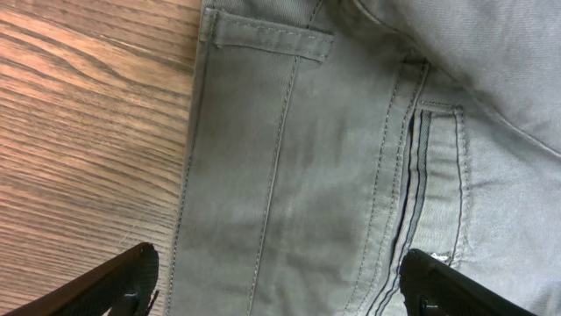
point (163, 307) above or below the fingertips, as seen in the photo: Below.
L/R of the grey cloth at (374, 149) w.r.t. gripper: Right.
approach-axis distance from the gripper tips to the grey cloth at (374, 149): 0.06 m.
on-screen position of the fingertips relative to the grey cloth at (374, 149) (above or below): Below.
